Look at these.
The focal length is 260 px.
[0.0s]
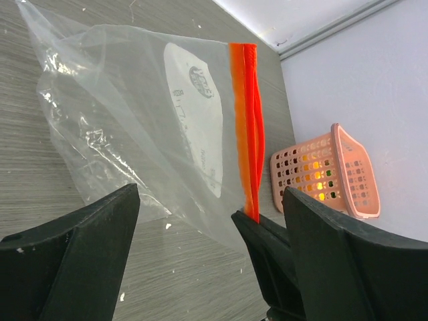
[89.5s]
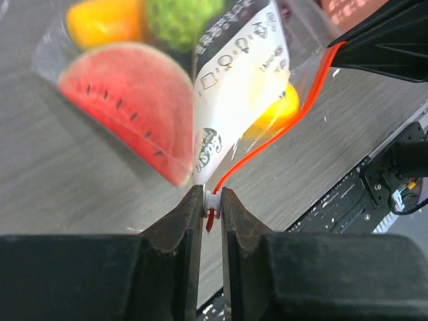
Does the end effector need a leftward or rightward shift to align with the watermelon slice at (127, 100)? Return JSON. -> {"value": "left"}
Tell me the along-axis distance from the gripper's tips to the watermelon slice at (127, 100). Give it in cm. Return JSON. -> {"value_cm": 9.1}
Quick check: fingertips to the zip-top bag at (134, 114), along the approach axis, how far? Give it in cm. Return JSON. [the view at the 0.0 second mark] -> {"value_cm": 21.7}
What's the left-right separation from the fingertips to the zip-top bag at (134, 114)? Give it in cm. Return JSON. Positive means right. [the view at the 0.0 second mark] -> {"right_cm": -11.7}
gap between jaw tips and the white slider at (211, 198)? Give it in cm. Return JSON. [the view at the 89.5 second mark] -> {"value_cm": 1.1}
